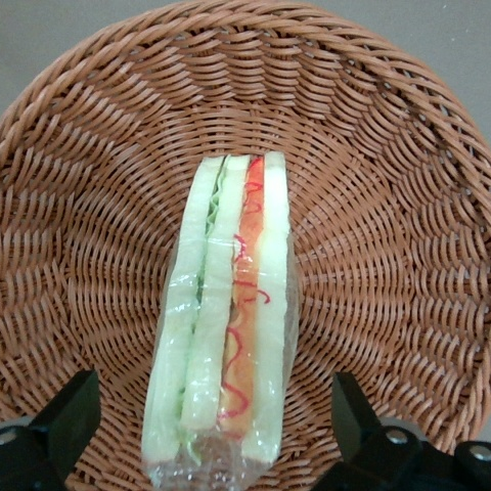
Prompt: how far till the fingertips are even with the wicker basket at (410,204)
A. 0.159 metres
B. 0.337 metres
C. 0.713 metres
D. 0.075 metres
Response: D

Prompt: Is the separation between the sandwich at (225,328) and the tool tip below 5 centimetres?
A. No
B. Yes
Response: B

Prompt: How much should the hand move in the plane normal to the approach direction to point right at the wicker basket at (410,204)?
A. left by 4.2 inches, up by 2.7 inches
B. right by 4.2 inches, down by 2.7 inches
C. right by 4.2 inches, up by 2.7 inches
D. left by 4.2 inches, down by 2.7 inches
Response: C

